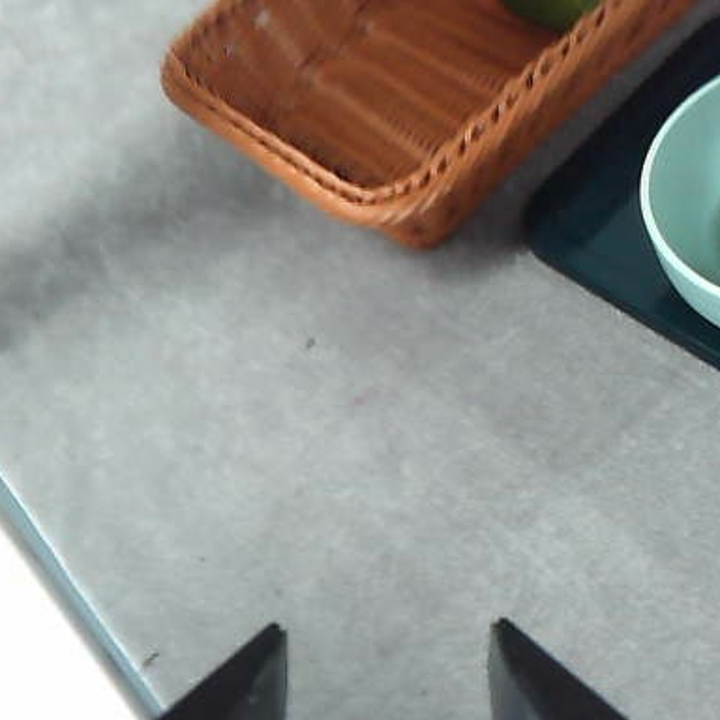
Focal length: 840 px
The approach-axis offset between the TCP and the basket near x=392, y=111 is 369 millimeters.
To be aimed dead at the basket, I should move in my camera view up.
